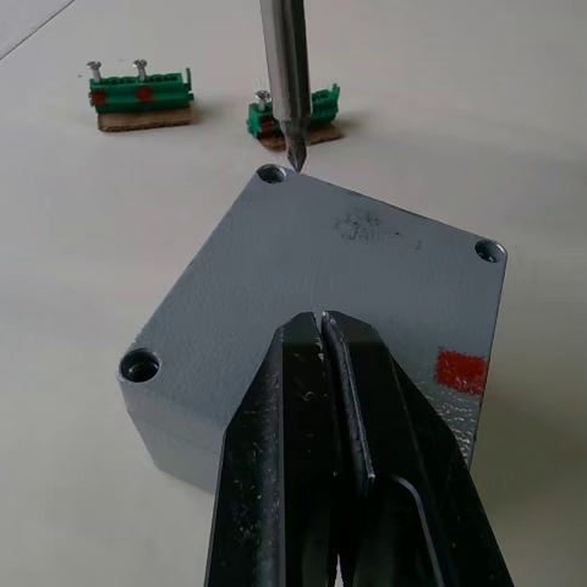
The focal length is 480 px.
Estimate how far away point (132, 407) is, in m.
0.103
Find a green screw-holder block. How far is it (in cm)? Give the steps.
Position in the image: (164, 91)
Edge pixels: (89, 98), (191, 87)
Size in the image = √((191 - 89)² + (98 - 87)²) = 103 px
Physical size ≈ 4.7 cm
Depth = focal length × physical size / size in the image = 480 × 4.7 / 103 = 21.9 cm
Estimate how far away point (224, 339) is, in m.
0.102
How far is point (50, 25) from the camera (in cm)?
27.8
